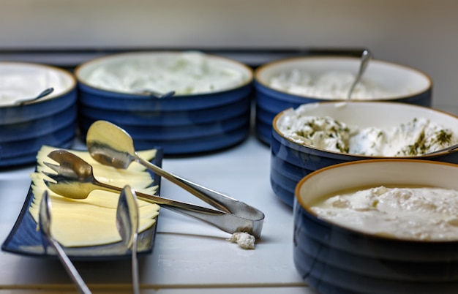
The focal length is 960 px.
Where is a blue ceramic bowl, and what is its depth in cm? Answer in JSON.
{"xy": [172, 112], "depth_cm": 122.0}
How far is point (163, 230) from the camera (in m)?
1.031
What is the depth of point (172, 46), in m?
1.427
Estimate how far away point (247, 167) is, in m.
1.211
